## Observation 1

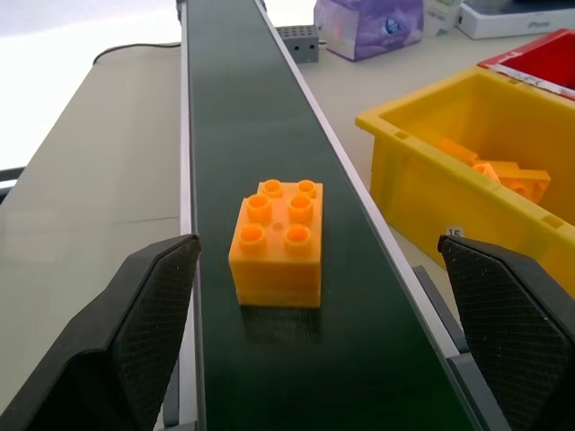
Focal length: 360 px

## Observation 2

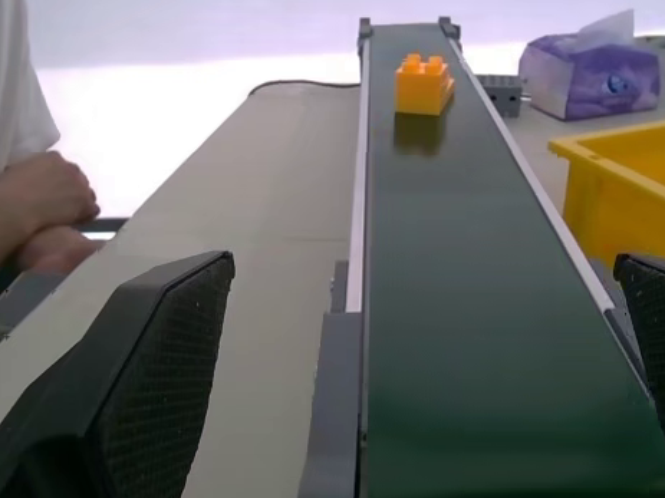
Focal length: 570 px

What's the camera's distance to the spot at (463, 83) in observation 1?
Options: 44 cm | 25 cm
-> 25 cm
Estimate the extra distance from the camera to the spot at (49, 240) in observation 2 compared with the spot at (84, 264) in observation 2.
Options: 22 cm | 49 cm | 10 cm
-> 22 cm
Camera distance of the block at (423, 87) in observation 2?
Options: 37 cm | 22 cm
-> 37 cm
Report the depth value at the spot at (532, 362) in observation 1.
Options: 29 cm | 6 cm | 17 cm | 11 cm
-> 6 cm
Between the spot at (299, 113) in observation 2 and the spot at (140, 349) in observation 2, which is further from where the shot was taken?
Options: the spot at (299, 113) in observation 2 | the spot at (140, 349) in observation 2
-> the spot at (299, 113) in observation 2
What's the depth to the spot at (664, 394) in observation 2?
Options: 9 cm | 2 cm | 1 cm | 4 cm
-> 9 cm
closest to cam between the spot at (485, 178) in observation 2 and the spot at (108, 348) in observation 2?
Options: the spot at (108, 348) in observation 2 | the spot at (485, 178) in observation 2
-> the spot at (108, 348) in observation 2
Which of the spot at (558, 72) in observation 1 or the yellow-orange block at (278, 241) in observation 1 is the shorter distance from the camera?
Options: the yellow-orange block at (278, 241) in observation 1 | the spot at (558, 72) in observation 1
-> the yellow-orange block at (278, 241) in observation 1
